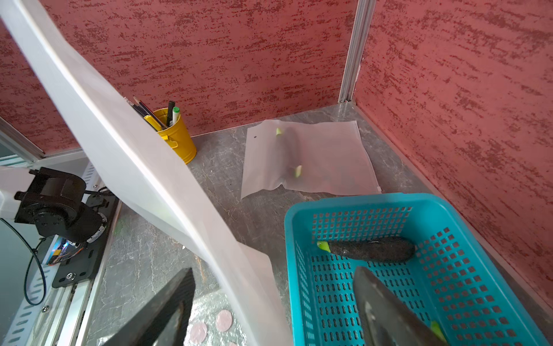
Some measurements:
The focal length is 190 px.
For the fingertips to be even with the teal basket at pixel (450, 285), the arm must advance 4.9 in.
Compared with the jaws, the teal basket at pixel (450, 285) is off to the right.
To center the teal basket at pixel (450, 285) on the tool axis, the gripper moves 10.3 in right and 7.2 in down.
